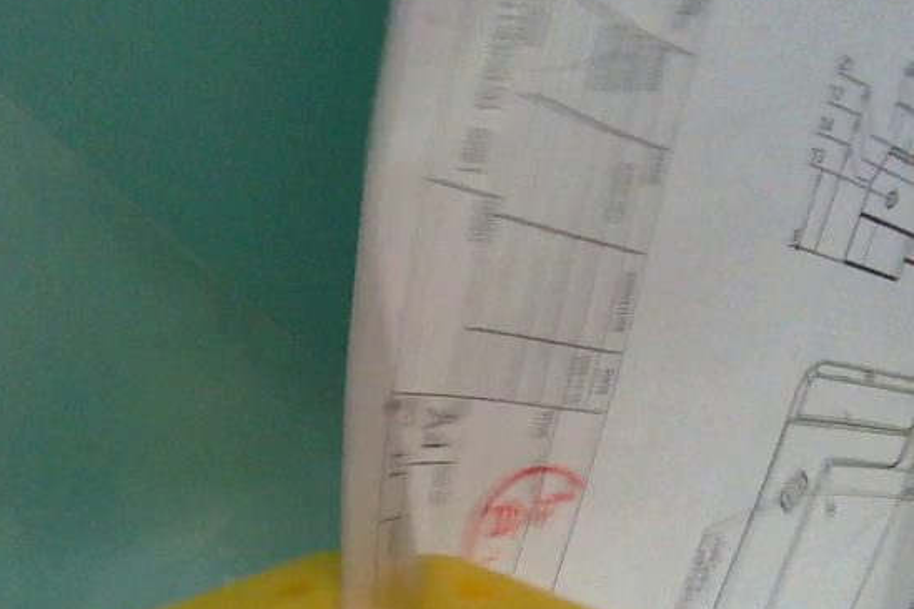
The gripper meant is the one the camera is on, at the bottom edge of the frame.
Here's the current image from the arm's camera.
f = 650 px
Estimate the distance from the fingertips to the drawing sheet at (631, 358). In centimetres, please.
Something like 6.4 centimetres.

